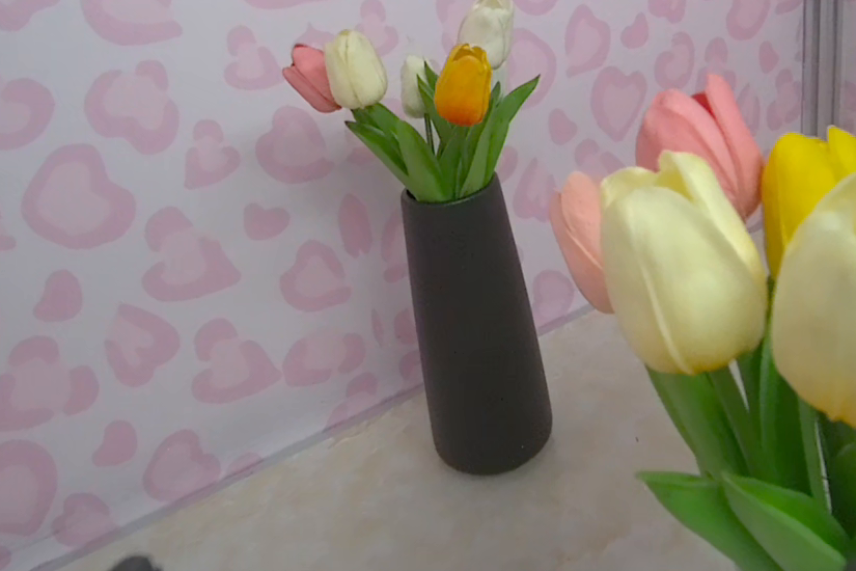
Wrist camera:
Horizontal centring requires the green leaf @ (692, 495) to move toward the left.
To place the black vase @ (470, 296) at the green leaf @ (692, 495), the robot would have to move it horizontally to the right in the image.
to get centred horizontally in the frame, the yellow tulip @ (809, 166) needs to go left.
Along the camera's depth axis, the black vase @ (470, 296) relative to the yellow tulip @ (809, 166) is farther.
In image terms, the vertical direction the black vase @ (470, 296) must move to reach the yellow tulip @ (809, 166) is up.
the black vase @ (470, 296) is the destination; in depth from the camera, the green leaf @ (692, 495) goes farther
